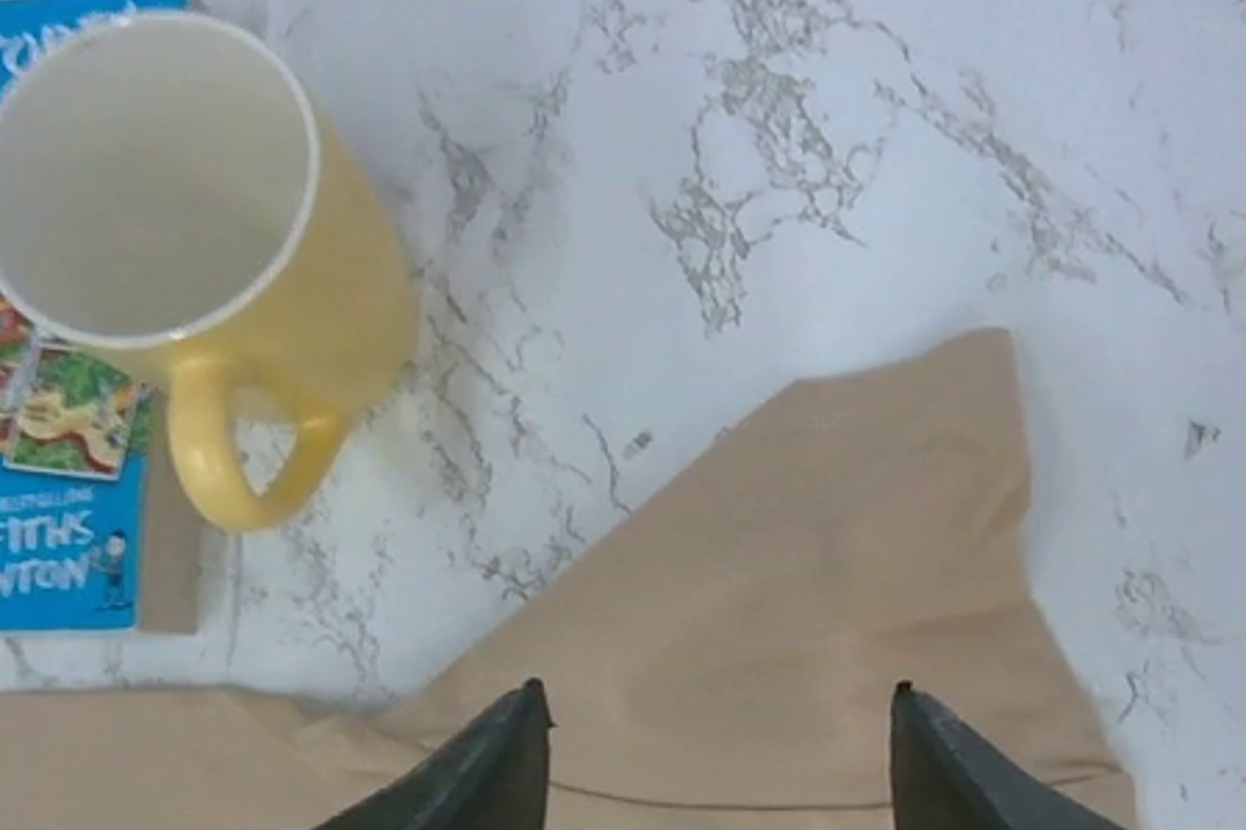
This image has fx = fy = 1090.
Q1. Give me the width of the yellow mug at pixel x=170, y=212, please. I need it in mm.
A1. It's about 71 mm across.

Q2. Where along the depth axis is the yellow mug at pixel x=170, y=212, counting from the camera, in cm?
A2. Maybe 28.5 cm.

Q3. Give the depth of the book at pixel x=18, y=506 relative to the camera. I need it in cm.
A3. 31.0 cm from the camera.

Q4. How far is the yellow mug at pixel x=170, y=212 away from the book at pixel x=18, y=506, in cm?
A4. The distance is about 9.9 cm.

